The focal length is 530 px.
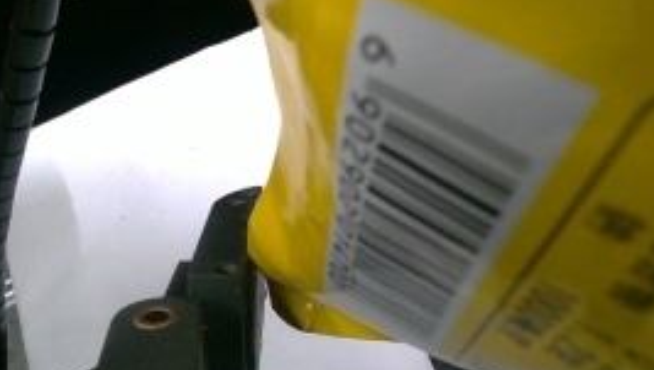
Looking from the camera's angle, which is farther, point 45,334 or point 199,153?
point 199,153

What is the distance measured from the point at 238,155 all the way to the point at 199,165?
2.5cm

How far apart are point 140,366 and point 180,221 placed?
0.775 ft

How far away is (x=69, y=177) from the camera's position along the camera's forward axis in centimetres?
33.5

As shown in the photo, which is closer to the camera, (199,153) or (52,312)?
(52,312)

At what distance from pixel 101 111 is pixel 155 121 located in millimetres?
52

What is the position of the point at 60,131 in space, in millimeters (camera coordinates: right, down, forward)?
(-192, -39, 373)

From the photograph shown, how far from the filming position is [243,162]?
0.315m

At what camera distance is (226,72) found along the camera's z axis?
1.273 ft

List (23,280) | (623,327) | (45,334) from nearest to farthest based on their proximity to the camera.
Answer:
(623,327), (45,334), (23,280)

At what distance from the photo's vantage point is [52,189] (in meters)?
0.330

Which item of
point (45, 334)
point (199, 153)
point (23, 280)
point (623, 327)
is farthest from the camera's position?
point (199, 153)

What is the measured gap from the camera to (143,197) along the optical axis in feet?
1.016

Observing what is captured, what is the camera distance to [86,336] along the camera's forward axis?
24.7 cm

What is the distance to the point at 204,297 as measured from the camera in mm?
82

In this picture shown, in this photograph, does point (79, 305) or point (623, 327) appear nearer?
point (623, 327)

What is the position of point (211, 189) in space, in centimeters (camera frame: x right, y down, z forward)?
(-6.7, 0.3, 30.4)

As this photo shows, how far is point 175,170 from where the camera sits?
0.321 metres

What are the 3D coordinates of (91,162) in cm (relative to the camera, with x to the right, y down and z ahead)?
(-15.5, -1.4, 34.1)

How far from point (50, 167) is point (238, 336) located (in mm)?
318

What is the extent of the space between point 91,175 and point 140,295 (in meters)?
0.113

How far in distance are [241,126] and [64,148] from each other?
0.128 metres

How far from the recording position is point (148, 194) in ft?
1.017
